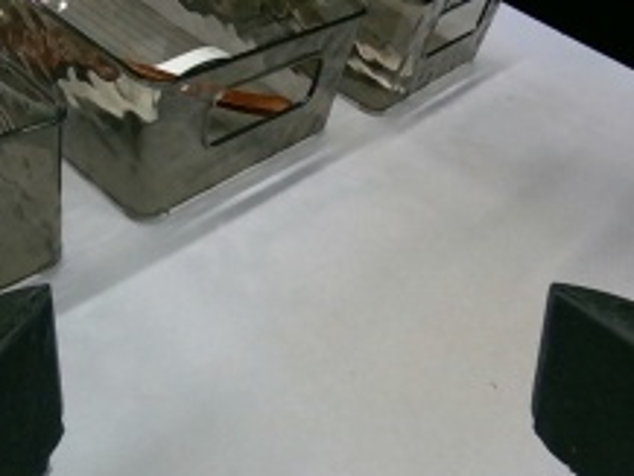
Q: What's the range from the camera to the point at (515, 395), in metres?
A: About 0.283 m.
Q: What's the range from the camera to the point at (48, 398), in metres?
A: About 0.088 m.
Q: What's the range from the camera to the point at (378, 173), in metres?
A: About 0.377 m.
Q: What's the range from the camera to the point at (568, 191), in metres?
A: About 0.416 m.
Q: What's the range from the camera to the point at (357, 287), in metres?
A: About 0.306 m.
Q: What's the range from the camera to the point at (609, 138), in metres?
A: About 0.483 m.
